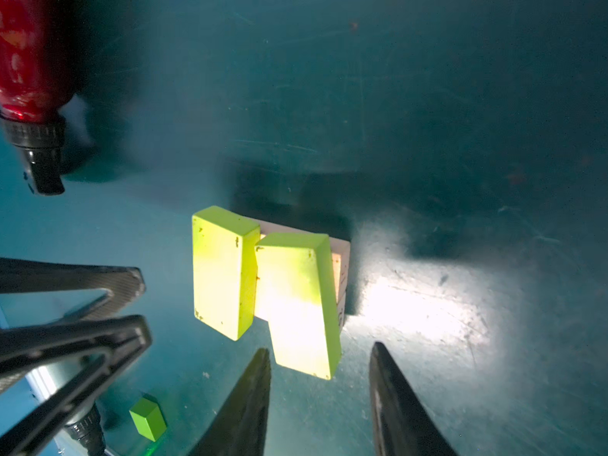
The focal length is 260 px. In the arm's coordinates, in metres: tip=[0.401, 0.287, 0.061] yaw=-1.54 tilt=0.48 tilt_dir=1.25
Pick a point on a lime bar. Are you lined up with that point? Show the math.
Lime bar: at (224, 233)
Spot straight below the gripper: (325, 333)
Offset right in the image: about -0.048 m
Offset up in the image: about 0.033 m
Image right, in the arm's axes = (cos(yaw), sin(yaw)) = (cos(-1.54), sin(-1.54)) = (0.031, -1.000)
Image up, in the arm's axes = (-sin(yaw), cos(yaw)) = (1.000, 0.031)
Move = offset right * image right + offset up * image up = -0.048 * (0.031, -1.000) + 0.033 * (1.000, 0.031) = (0.032, 0.049) m
New position = tip + move = (0.401, 0.287) + (0.032, 0.049) = (0.433, 0.336) m
Length of the move = sqrt(0.032^2 + 0.049^2) = 0.059 m
Lined up (within 0.02 m)? 0.059 >= 0.02, so no
